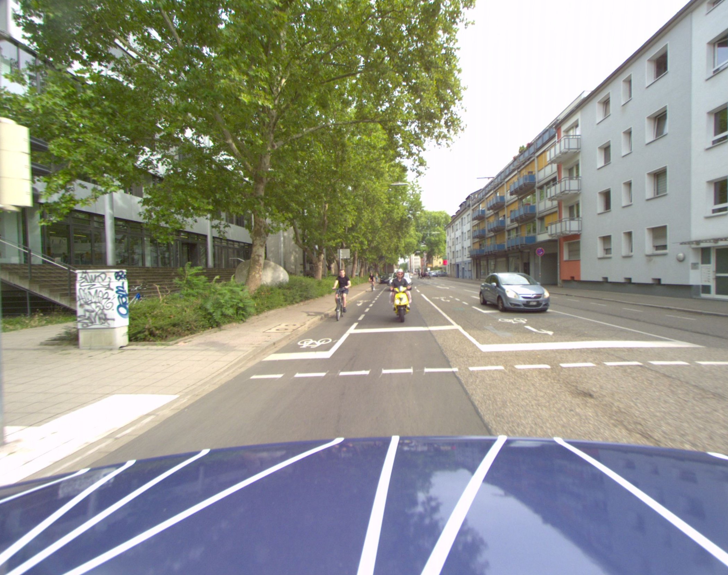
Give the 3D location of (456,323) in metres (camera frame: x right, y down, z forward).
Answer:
(3.06, 1.15, 10.02)

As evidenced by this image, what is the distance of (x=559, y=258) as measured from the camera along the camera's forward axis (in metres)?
22.5

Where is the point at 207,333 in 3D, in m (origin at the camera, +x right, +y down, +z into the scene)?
(-3.98, 1.17, 8.76)

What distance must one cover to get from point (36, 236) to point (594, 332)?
2507 cm

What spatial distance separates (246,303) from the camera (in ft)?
33.7

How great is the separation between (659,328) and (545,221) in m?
19.9

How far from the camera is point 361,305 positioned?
668 inches

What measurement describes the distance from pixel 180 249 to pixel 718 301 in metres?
33.8

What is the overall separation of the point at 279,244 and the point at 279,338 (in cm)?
3335

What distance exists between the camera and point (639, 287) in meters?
15.1

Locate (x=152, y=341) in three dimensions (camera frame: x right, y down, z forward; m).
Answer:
(-4.46, 1.13, 7.35)

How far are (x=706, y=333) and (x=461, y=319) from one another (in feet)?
20.8

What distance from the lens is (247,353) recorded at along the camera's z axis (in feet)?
23.2

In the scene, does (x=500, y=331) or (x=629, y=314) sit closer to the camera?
(x=500, y=331)

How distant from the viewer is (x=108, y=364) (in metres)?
6.61

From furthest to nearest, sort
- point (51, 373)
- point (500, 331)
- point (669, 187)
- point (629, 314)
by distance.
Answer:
point (669, 187)
point (629, 314)
point (500, 331)
point (51, 373)

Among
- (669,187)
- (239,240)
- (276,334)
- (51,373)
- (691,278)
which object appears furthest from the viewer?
(239,240)

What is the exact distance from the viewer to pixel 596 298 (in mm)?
15747

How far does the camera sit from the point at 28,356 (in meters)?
7.18

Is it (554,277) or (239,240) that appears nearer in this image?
(554,277)

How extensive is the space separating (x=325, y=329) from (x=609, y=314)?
10127 mm

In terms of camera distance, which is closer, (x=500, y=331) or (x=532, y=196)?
(x=500, y=331)

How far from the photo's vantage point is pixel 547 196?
992 inches
